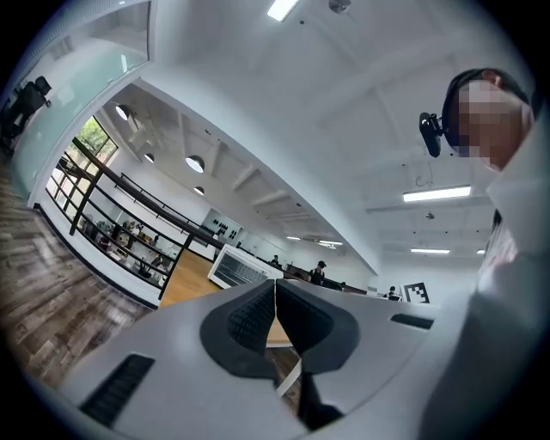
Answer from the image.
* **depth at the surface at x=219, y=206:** 246.8 inches
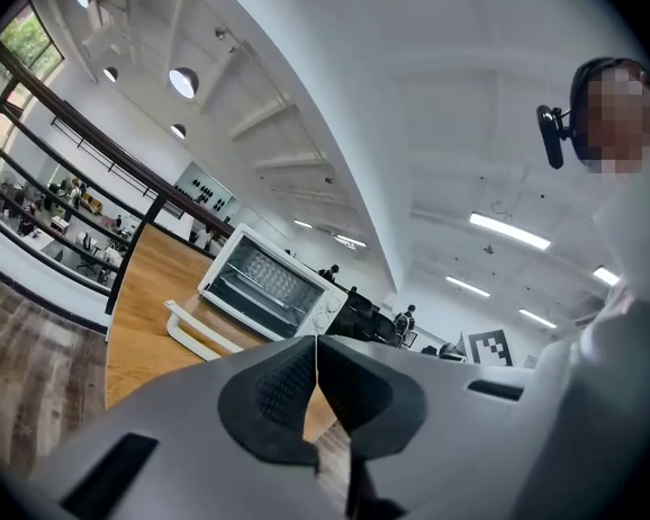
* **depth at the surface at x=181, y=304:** 13.4 inches
